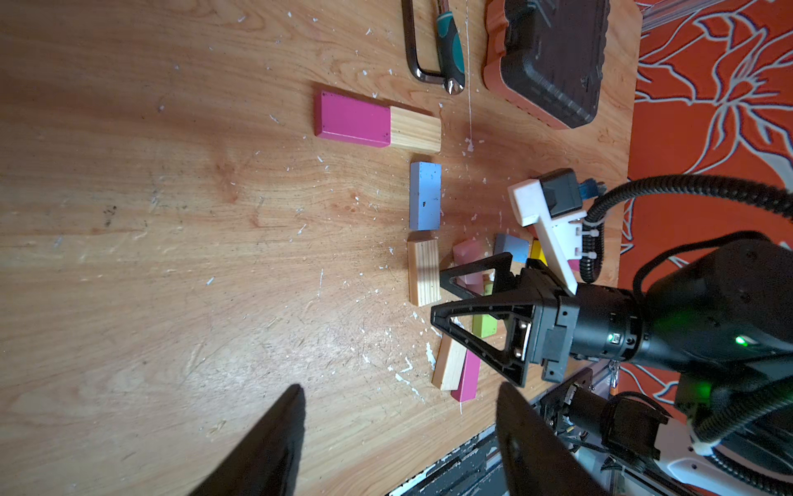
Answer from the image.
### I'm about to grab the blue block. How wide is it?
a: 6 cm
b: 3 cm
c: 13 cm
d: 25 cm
b

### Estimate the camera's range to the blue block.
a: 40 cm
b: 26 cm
b

